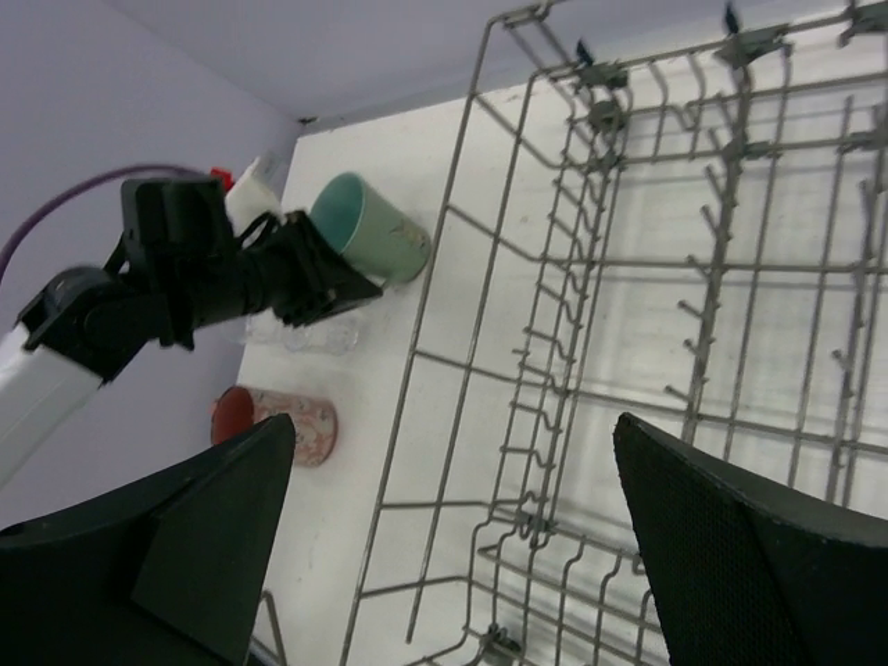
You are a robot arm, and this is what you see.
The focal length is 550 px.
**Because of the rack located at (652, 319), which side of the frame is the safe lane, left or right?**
Left

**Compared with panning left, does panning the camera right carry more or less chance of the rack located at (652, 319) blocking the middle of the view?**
More

